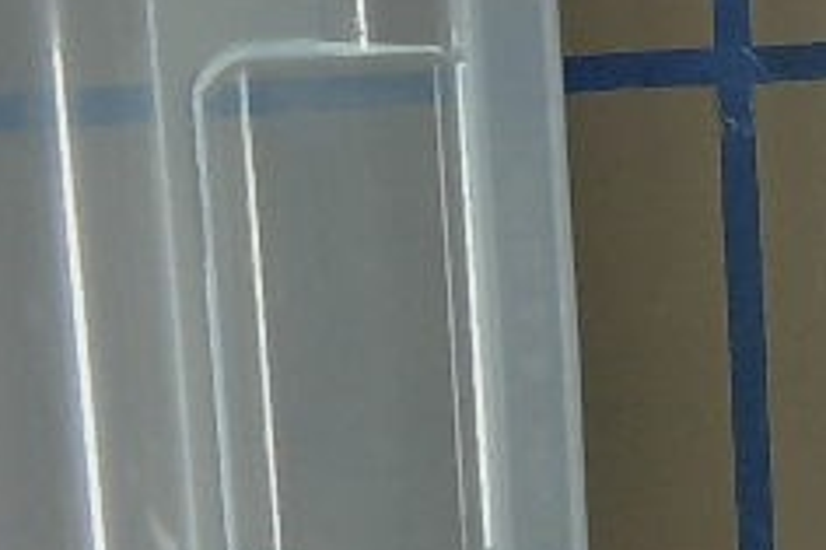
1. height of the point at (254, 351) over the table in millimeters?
0 mm
